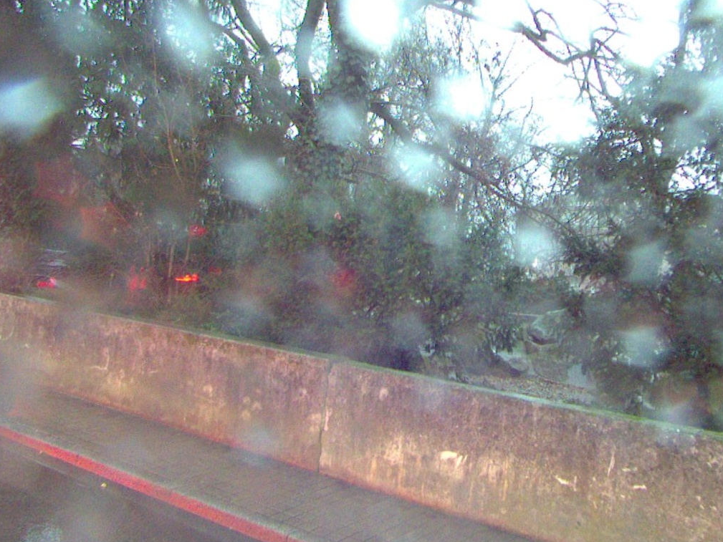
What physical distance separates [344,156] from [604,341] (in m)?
3.69

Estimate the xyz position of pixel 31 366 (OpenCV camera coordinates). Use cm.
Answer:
(-327, 93, 744)

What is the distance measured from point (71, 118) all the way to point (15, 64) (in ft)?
2.86

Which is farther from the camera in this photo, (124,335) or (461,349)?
(124,335)

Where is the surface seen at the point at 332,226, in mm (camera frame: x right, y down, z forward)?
(-239, -385, 6495)

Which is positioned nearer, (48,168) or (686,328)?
(686,328)

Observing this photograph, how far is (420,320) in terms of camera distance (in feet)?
20.0

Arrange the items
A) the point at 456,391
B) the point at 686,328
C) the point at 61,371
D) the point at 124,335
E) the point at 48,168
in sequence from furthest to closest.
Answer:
1. the point at 48,168
2. the point at 61,371
3. the point at 124,335
4. the point at 456,391
5. the point at 686,328

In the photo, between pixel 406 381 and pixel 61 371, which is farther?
pixel 61 371

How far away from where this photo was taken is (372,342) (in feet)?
19.8

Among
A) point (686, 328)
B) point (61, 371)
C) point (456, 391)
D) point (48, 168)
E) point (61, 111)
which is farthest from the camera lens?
point (48, 168)

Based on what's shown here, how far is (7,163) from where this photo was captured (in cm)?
989

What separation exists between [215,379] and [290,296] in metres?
1.15

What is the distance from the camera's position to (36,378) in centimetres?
738

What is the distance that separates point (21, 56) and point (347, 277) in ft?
16.0

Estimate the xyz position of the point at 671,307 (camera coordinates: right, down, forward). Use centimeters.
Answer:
(246, 28, 538)

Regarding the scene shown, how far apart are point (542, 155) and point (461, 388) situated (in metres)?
8.02

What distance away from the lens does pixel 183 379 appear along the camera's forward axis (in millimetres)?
6032

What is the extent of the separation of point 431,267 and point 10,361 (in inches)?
181

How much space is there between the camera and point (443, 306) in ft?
19.7

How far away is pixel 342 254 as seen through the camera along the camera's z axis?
6404mm

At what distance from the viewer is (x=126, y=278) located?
8.64 meters

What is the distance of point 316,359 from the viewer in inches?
249
